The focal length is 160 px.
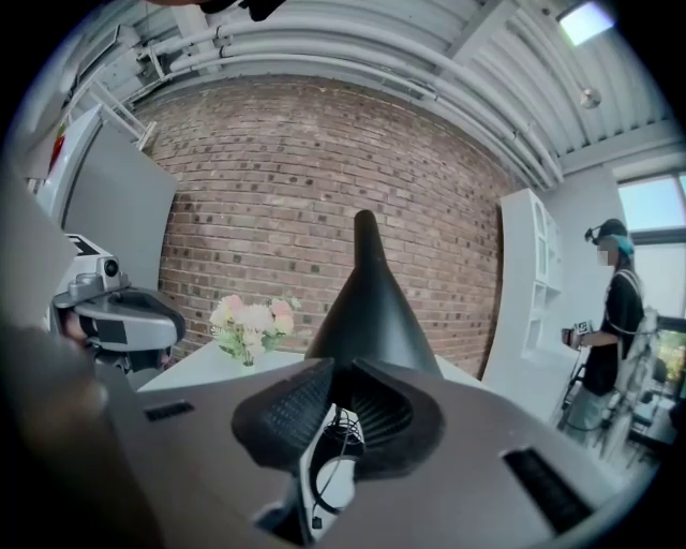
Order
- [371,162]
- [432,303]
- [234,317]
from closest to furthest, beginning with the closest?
[234,317] → [371,162] → [432,303]

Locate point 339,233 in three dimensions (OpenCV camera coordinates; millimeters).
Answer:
(-22, -194, 743)

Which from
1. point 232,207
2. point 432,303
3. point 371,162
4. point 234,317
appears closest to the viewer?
point 234,317

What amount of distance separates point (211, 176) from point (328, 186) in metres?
0.619

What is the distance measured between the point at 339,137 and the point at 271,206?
54.1 cm

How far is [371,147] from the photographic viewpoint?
77.4 cm

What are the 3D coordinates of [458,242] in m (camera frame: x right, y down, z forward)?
(0.723, -0.201, 0.890)

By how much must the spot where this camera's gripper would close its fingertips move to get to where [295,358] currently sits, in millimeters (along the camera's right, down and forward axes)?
(-210, 323, 552)

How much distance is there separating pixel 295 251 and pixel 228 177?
527 mm

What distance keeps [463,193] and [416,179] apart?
1.362ft

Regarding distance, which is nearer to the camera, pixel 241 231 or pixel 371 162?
pixel 241 231

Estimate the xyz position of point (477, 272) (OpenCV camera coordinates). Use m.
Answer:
(0.920, -0.012, 0.929)

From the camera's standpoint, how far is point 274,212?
0.685 meters

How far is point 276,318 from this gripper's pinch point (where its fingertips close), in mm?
239

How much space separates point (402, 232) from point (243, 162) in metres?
0.903

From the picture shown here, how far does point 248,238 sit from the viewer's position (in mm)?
664

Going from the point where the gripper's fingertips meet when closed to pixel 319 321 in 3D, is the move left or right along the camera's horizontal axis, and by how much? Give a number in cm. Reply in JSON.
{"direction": "left", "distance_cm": 10.5}

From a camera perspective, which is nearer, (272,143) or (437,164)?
(272,143)

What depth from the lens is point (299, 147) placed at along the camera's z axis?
0.698 meters

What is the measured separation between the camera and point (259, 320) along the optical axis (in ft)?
0.961

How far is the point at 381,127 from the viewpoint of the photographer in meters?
0.787

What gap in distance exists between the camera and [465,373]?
60.8cm

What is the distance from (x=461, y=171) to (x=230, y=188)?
4.857 ft

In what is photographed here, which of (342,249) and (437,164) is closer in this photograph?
(342,249)

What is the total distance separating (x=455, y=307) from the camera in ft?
2.915

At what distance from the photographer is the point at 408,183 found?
0.818 m

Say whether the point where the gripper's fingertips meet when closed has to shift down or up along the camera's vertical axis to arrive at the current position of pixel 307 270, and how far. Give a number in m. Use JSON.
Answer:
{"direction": "up", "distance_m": 0.070}
